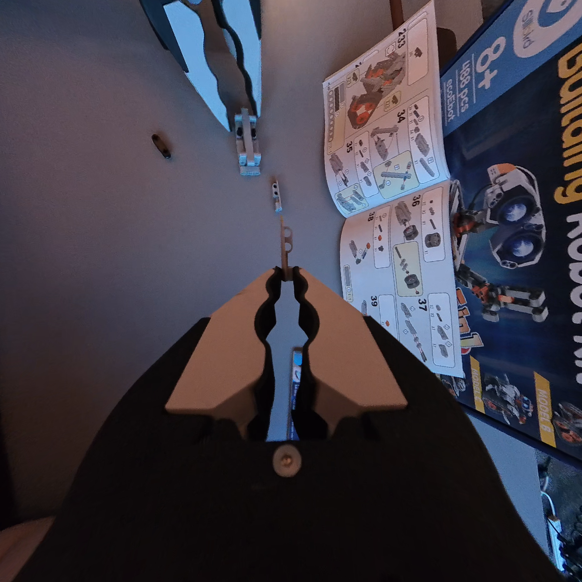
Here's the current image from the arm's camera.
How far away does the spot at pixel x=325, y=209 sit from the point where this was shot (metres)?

Seen from the camera, the spot at pixel x=325, y=209 lies at a depth of 0.317 m.

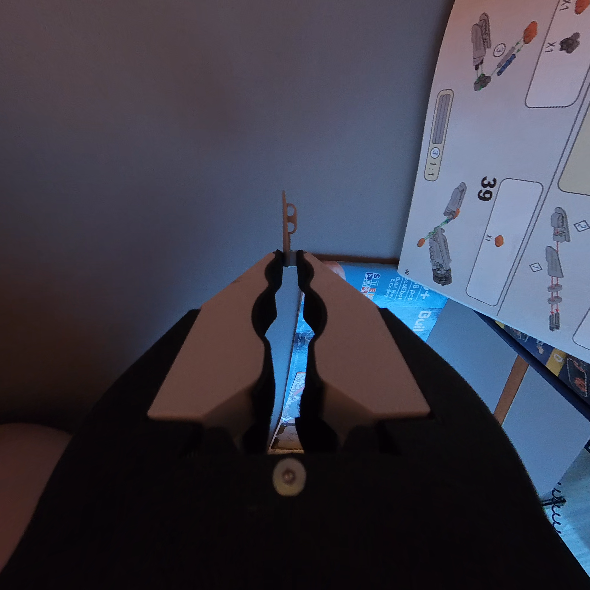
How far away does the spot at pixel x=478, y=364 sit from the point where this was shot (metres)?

Seen from the camera, the spot at pixel x=478, y=364 lies at a depth of 0.299 m.

